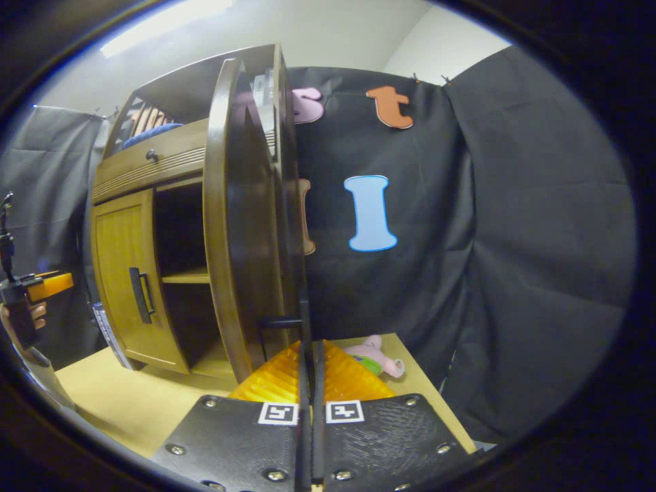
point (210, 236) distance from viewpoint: 10.7 centimeters
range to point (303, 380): 8.3 centimeters
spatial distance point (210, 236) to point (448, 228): 91.8 centimeters
